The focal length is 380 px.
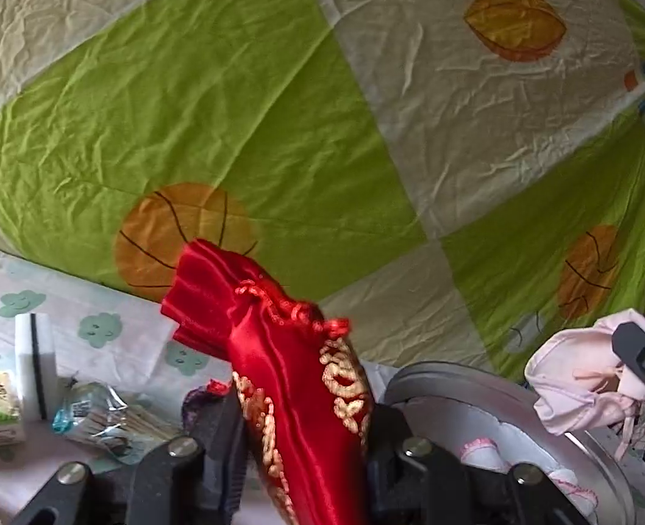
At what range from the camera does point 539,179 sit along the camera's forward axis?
391 millimetres

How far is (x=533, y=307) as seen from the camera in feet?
1.539

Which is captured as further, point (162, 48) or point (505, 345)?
point (505, 345)

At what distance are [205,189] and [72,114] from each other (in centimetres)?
16.4

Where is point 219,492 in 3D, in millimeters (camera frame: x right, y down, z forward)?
(-21, 47, 64)

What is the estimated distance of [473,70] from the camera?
1.120 feet

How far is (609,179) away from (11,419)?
71.1 cm

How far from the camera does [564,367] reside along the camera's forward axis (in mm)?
190

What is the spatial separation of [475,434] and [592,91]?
0.468m

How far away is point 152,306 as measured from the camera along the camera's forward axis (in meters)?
0.379

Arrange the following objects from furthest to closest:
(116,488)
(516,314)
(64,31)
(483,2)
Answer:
1. (516,314)
2. (483,2)
3. (64,31)
4. (116,488)

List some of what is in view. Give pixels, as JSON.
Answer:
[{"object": "basin", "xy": [609, 482]}]

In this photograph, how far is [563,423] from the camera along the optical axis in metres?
0.175

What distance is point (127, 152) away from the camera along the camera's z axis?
31.2cm

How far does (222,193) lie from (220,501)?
311 mm

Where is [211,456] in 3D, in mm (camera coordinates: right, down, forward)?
(-24, 43, 73)

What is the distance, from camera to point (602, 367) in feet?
0.539

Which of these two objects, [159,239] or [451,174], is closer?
[159,239]
